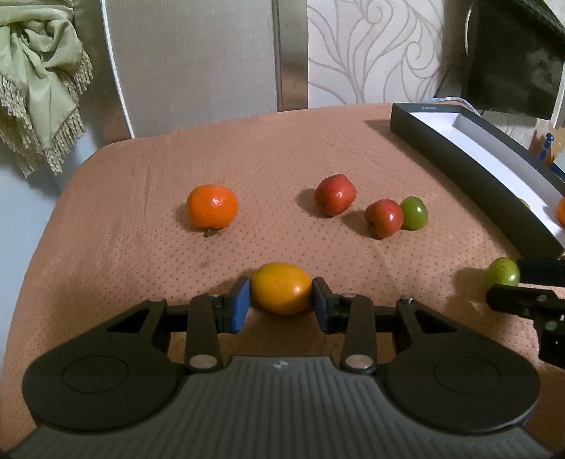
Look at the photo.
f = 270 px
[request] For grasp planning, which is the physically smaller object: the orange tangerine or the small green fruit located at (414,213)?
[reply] the small green fruit
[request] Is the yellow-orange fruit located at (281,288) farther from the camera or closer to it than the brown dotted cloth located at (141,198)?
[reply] closer
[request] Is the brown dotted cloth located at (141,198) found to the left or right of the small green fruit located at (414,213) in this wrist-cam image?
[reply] left
